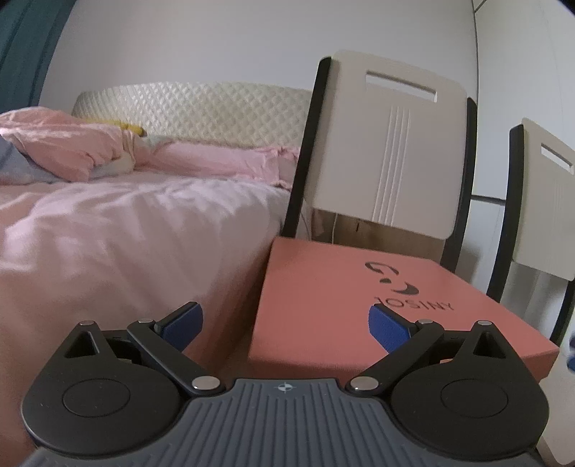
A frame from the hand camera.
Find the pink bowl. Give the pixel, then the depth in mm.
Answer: I can't answer that: there isn't a pink bowl in the photo.
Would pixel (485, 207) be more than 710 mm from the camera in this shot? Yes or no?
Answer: Yes
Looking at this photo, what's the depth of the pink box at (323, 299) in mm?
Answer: 219 mm
